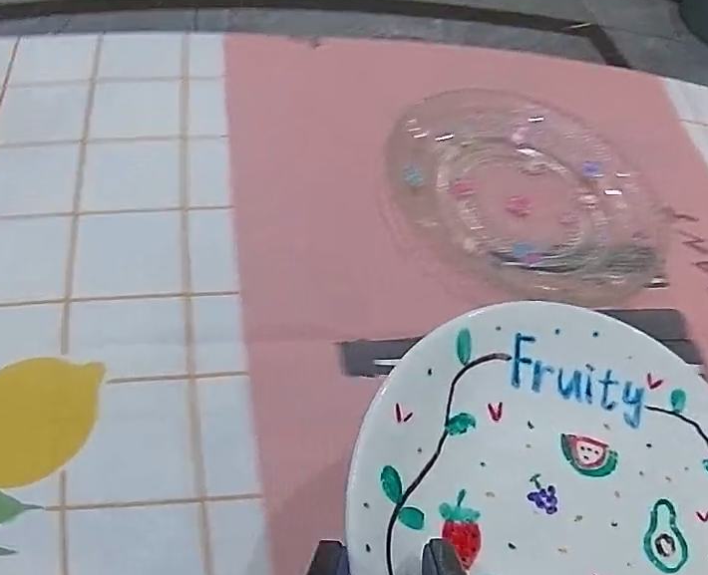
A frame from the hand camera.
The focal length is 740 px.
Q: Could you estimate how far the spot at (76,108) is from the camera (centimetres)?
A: ~34.9 cm
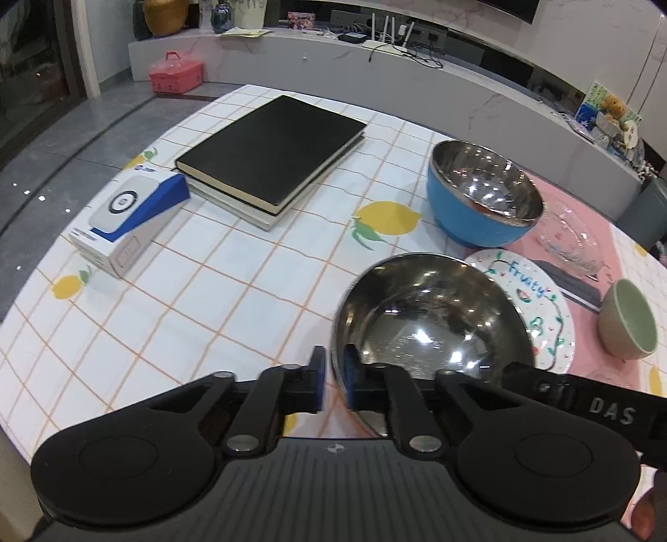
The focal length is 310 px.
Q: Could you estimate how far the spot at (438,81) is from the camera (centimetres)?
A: ~108.3 cm
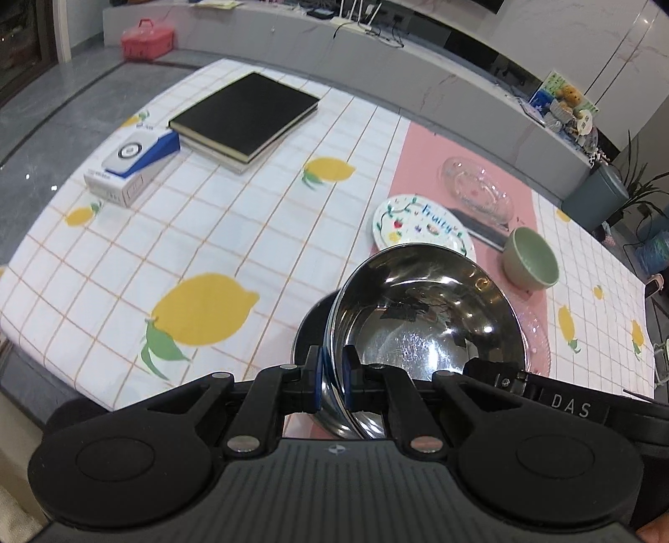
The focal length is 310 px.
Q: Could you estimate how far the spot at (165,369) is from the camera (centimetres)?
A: ~23.4 cm
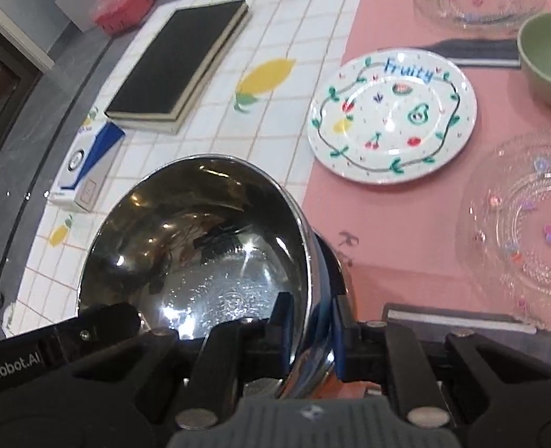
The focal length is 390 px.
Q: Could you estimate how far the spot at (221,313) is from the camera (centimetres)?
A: ~17.6 cm
